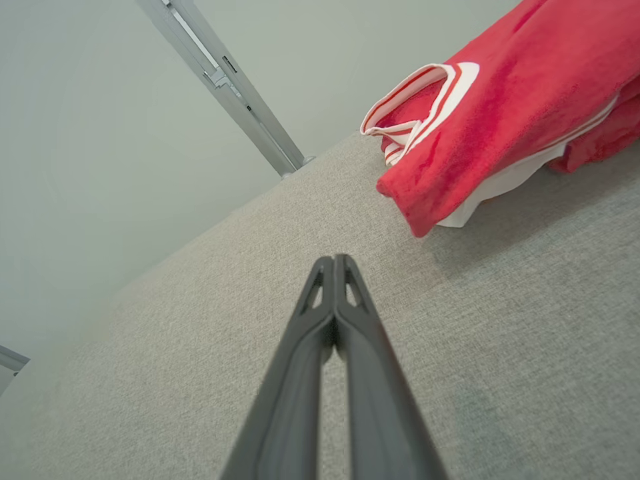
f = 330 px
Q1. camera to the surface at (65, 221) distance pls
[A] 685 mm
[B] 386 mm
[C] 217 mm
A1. [A] 685 mm

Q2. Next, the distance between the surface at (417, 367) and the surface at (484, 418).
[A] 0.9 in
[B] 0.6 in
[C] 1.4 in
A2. [C] 1.4 in

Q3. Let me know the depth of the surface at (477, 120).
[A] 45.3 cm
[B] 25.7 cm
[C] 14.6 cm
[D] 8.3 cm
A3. [C] 14.6 cm

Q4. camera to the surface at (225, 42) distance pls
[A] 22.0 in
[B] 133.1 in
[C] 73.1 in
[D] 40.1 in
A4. [A] 22.0 in

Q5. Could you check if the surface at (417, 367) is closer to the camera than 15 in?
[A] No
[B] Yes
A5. [B] Yes

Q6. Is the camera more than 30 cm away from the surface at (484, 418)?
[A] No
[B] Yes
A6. [A] No

